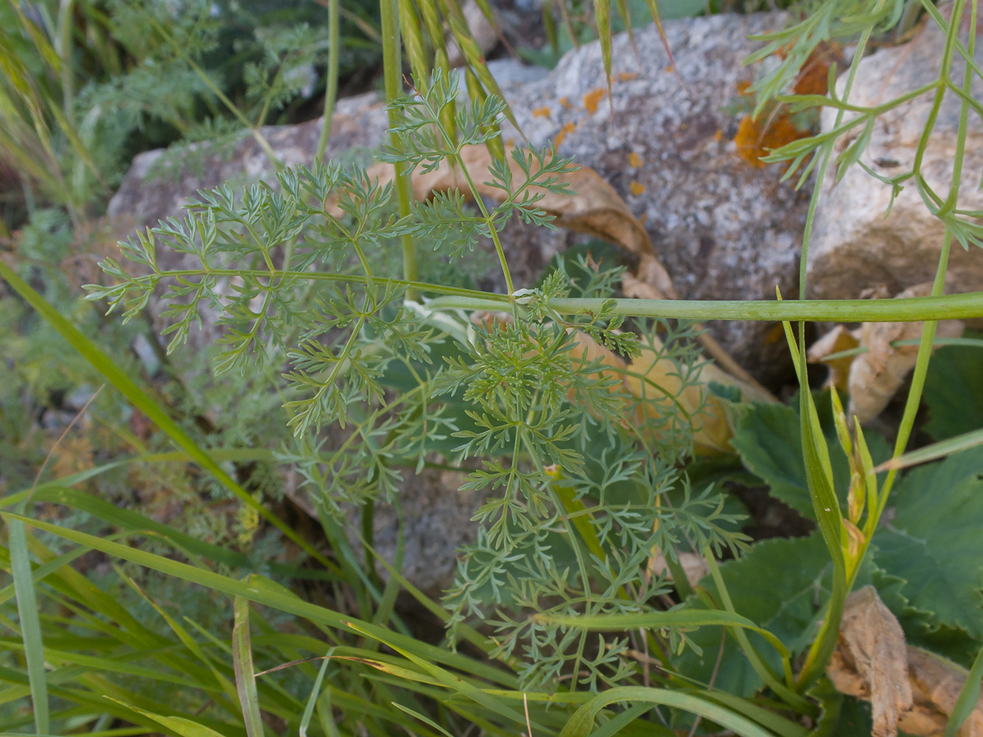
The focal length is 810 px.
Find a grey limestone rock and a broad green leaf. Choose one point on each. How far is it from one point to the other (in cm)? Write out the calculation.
Grey limestone rock: pixel (626, 147), depth: about 35.4 cm
Broad green leaf: pixel (783, 454), depth: about 28.9 cm
Difference across the image: about 13.4 cm
Depth difference = 35.4 - 28.9 = 6.5 cm
Distance = sqrt(difference across the image^2 + depth difference^2) = sqrt(13.4^2 + 6.5^2) = 14.9 cm
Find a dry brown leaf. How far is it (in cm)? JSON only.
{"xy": [588, 220], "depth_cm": 31.4}
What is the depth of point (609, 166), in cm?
35.4
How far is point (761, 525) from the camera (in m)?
0.319
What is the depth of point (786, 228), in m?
0.330
